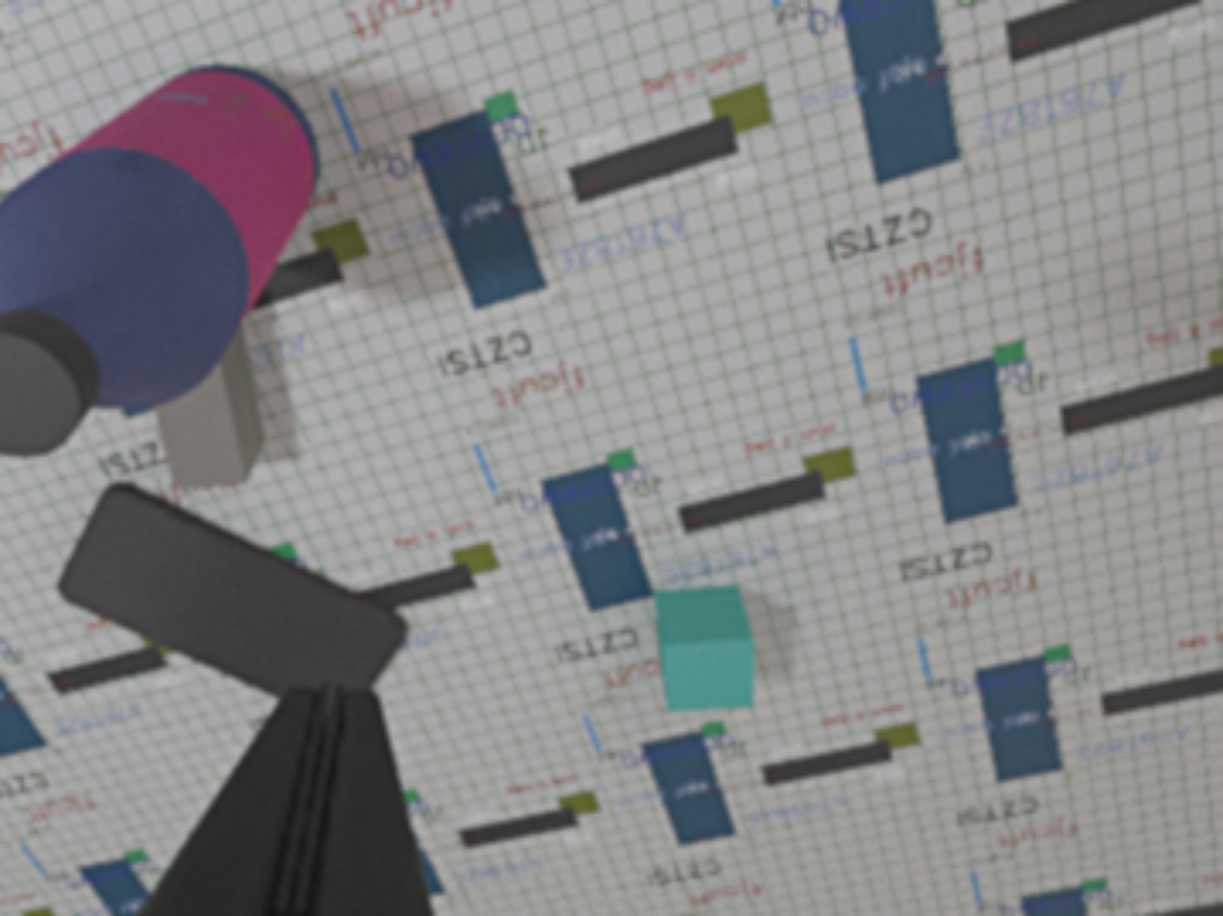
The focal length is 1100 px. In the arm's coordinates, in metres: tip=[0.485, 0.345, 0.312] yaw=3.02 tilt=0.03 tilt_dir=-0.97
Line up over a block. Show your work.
Block: at (216, 427)
Going straight down, the gripper lands at: (455, 159)
Error right in the picture ≈ -0.086 m
Error up in the picture ≈ -0.097 m
Picture right, in the arm's axes = (cos(yaw), sin(yaw)) = (cos(3.02), sin(3.02)) = (-0.993, 0.121)
Picture up, in the arm's axes = (-sin(yaw), cos(yaw)) = (-0.121, -0.993)
Move = error right × picture right + error up × picture up = -0.086 × (-0.993, 0.121) + (-0.097) × (-0.121, -0.993) = (0.097, 0.086) m
Target = tip + move = (0.485, 0.345) + (0.097, 0.086) = (0.582, 0.431) m
Length of the move = √(0.097² + 0.086²) = 0.130 m
Lined up to begin with (within 0.02 m)? 0.130 ≥ 0.02, so no
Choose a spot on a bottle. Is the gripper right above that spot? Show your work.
Bottle: at (131, 260)
Going straight down, the gripper lands at: (455, 159)
Error right in the picture ≈ -0.068 m
Error up in the picture ≈ 0.015 m, ignoring height (the point only appears below the landing spot because of the viewpoint)
Picture right, in the arm's axes = (cos(yaw), sin(yaw)) = (cos(3.02), sin(3.02)) = (-0.993, 0.121)
Picture up, in the arm's axes = (-sin(yaw), cos(yaw)) = (-0.121, -0.993)
Move = error right × picture right + error up × picture up = -0.068 × (-0.993, 0.121) + 0.015 × (-0.121, -0.993) = (0.066, -0.023) m
Target = tip + move = (0.485, 0.345) + (0.066, -0.023) = (0.551, 0.322) m
Length of the move = √(0.066² + (-0.023)²) = 0.070 m
Lined up (within 0.02 m)? 0.070 ≥ 0.02, so no
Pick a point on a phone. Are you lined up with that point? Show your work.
Phone: at (223, 597)
Going straight down, the gripper lands at: (455, 159)
Error right in the picture ≈ -0.098 m
Error up in the picture ≈ -0.199 m
Picture right, in the arm's axes = (cos(yaw), sin(yaw)) = (cos(3.02), sin(3.02)) = (-0.993, 0.121)
Picture up, in the arm's axes = (-sin(yaw), cos(yaw)) = (-0.121, -0.993)
Move = error right × picture right + error up × picture up = -0.098 × (-0.993, 0.121) + (-0.199) × (-0.121, -0.993) = (0.121, 0.186) m
Target = tip + move = (0.485, 0.345) + (0.121, 0.186) = (0.606, 0.531) m
Length of the move = √(0.121² + 0.186²) = 0.222 m
Lined up (within 0.02 m)? 0.222 ≥ 0.02, so no
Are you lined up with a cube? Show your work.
Cube: at (703, 648)
Going straight down, the gripper lands at: (455, 159)
Error right in the picture ≈ 0.109 m
Error up in the picture ≈ -0.188 m
Picture right, in the arm's axes = (cos(yaw), sin(yaw)) = (cos(3.02), sin(3.02)) = (-0.993, 0.121)
Picture up, in the arm's axes = (-sin(yaw), cos(yaw)) = (-0.121, -0.993)
Move = error right × picture right + error up × picture up = 0.109 × (-0.993, 0.121) + (-0.188) × (-0.121, -0.993) = (-0.085, 0.200) m
Target = tip + move = (0.485, 0.345) + (-0.085, 0.200) = (0.400, 0.545) m
Length of the move = √((-0.085)² + 0.200²) = 0.217 m
Lined up (within 0.02 m)? 0.217 ≥ 0.02, so no
